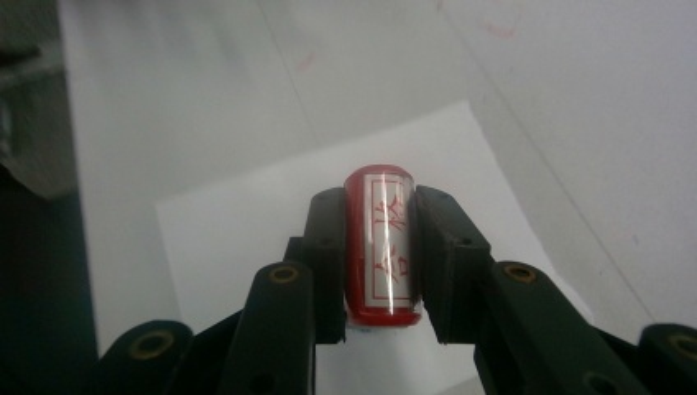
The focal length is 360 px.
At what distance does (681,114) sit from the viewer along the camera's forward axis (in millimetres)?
167

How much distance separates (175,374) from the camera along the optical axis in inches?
2.04

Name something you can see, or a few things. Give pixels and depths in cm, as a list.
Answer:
- red stamp [380,246]: 8.8 cm

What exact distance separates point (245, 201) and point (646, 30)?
0.728 ft

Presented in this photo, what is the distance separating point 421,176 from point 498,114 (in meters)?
0.051

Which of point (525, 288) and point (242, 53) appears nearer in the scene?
point (525, 288)

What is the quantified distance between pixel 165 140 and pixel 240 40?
6.8 cm

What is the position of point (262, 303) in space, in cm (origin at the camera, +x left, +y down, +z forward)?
(1.5, 1.8, 6.1)

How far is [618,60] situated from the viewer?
7.07 inches

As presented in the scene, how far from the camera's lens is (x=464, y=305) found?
0.075 meters

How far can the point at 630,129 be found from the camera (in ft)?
0.540

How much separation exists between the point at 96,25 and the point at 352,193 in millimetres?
194

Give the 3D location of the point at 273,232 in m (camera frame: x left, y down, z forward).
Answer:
(0.031, 0.015, 0.149)

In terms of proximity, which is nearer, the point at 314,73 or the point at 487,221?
the point at 487,221

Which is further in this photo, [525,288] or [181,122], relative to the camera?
[181,122]

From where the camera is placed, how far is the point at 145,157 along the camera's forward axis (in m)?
0.164

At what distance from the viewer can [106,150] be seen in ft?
0.542

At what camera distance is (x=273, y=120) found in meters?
0.170
